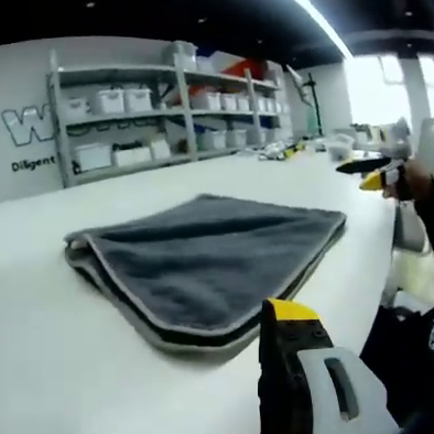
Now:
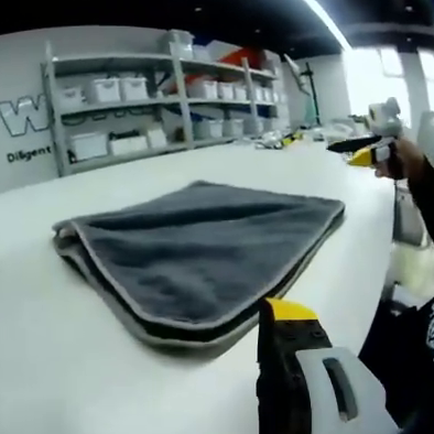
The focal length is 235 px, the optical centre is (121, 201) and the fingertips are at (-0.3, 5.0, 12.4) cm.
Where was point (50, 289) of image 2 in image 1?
[61, 298]
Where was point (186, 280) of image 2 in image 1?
[197, 290]
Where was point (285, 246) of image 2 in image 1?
[290, 257]
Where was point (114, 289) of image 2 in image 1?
[129, 299]
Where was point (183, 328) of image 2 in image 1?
[197, 335]
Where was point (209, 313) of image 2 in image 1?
[220, 320]
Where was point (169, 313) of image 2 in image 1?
[182, 321]
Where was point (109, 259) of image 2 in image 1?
[123, 271]
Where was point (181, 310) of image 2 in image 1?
[194, 318]
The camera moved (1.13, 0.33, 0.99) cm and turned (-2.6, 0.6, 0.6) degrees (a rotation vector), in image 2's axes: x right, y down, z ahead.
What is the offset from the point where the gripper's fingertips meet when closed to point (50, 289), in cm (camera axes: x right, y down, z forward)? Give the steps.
In image 1: (61, 298)
Lens distortion: too large to triangulate
Depth ≈ 24.0 cm
Right of the camera ≈ -7.9 cm
Down from the camera ≈ 9.8 cm
From the fingertips = (right, down, depth) - fingertips = (-7.9, 9.8, 24.0) - (-0.3, 5.0, 12.4) = (-7.6, 4.8, 11.6) cm
Would the fingertips close on that exact spot? no
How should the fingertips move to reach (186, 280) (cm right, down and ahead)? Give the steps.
In image 1: (197, 290)
Lens distortion: too large to triangulate
Depth ≈ 19.6 cm
Right of the camera ≈ 5.9 cm
Down from the camera ≈ 7.1 cm
From the fingertips = (right, down, depth) - fingertips = (5.9, 7.1, 19.6) - (-0.3, 5.0, 12.4) = (6.2, 2.1, 7.2) cm
Would the fingertips close on that exact spot? no
